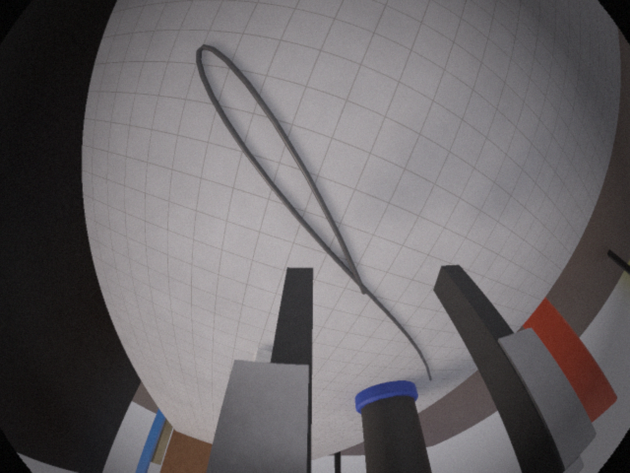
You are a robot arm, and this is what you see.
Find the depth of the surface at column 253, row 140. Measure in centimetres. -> 12.4cm
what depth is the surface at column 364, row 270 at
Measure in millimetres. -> 163mm
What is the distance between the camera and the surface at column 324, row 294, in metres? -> 0.174m
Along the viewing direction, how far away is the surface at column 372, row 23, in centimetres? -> 8.9cm
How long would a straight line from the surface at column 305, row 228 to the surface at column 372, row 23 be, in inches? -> 5.4in
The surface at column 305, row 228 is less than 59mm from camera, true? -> no
